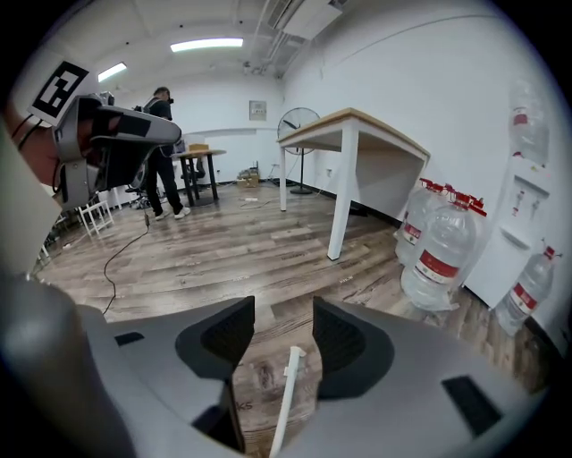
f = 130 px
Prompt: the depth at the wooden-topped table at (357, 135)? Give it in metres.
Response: 0.45m

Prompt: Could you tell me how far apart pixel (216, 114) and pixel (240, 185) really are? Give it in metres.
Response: 1.91m

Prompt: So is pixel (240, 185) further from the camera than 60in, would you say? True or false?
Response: True

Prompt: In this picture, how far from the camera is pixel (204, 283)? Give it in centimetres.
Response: 59cm

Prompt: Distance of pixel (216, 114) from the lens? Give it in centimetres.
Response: 242cm

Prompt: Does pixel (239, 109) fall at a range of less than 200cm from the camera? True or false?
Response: False

